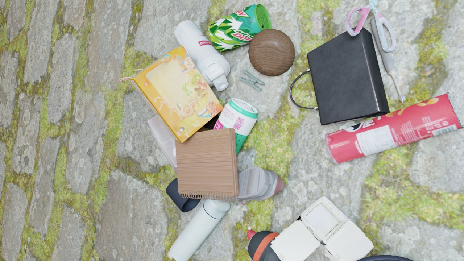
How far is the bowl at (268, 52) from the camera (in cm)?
79.8
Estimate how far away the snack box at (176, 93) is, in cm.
83.8
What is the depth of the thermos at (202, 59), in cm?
92.1
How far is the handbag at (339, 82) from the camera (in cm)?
72.5
